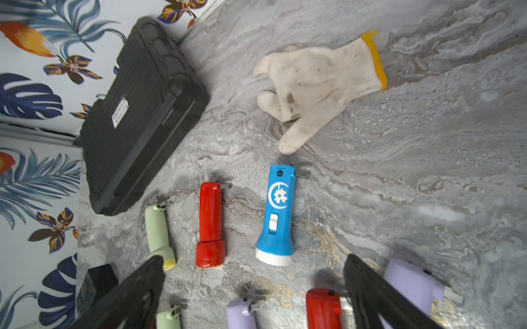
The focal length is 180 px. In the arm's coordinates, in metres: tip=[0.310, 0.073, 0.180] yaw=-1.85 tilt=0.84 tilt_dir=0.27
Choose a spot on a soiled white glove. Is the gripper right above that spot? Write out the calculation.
Soiled white glove: pixel (319, 77)
Where the gripper would land: (323, 229)
Offset right in the image ≈ 0.015 m (measured parallel to the ground, though from here the point appears left of the landing spot)
Offset up in the image ≈ 0.187 m
Image right, in the arm's axes = (cos(yaw), sin(yaw)) = (cos(-1.85), sin(-1.85)) = (-0.276, -0.961)
Image up, in the arm's axes = (-sin(yaw), cos(yaw)) = (0.961, -0.276)
Move = offset right · image right + offset up · image up = 0.015 · (-0.276, -0.961) + 0.187 · (0.961, -0.276) = (0.176, -0.066) m
Target = tip + move = (0.310, 0.073) + (0.176, -0.066) = (0.486, 0.007) m
Distance to move = √(0.176² + (-0.066)²) = 0.188 m
Lined up (within 0.02 m)? 0.188 ≥ 0.02, so no
